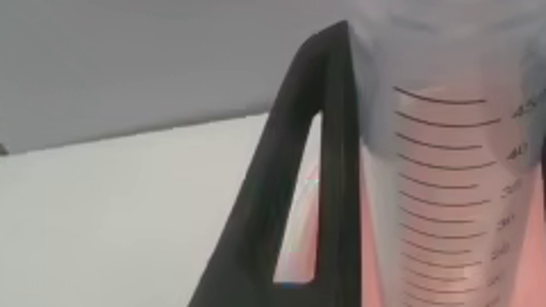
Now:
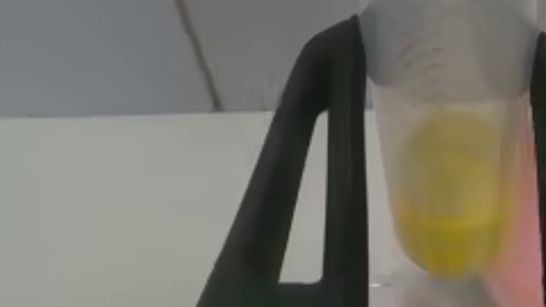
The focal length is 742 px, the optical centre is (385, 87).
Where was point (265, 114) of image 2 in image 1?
[59, 151]
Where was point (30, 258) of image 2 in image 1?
out of view
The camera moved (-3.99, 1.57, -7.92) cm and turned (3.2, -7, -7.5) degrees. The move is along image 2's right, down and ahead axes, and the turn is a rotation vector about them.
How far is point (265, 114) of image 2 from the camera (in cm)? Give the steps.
Match in image 1: (59, 151)
Lens distortion: small
Without the rotation = (59, 151) rotated by (-3.2, 7, 7.5) degrees = (153, 153)
Disparity in x = 153 - 265 = -112 px
Pixels from centre = 153 - 385 = -232 px
Depth = (focal length * move right - pixels from centre * move ahead) / disparity = (742 * (-3.99) - (-232) * (-7.92)) / (-112) = (-2960.58 - 1837.44) / (-112) = -4798.02 / (-112) = 42.8 cm
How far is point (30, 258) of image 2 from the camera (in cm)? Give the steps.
Match in image 1: out of view, so can't triangulate
Estimated depth ≈ 37.3 cm
